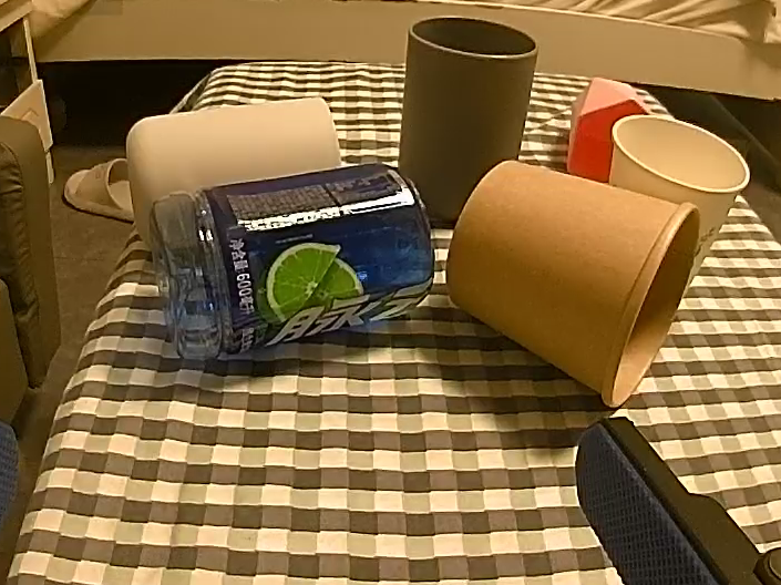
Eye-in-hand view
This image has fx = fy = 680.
Q: Do you know how wide the blue drink bottle is?
A: about 65 millimetres
Q: What gripper opening do I need for the dark grey cup at [471, 70]?
A: about 65 millimetres
Q: What's the span of the blue drink bottle along its longest direction?
A: about 112 millimetres
Q: real length of the dark grey cup at [471, 70]?
A: about 118 millimetres
Q: Which is closer to the camera if you compare the blue drink bottle and the white cup at [680, 161]?
A: the blue drink bottle
